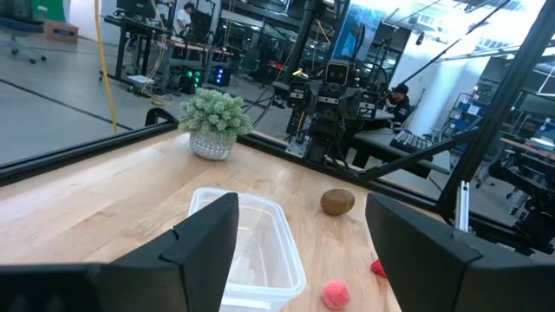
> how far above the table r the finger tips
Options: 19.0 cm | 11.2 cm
19.0 cm
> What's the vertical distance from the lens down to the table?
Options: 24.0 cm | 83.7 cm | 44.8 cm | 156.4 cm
24.0 cm
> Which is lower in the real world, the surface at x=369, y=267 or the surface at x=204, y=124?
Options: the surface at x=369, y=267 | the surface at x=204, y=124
the surface at x=369, y=267
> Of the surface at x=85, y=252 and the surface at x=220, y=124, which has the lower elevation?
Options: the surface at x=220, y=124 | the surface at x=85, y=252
the surface at x=85, y=252
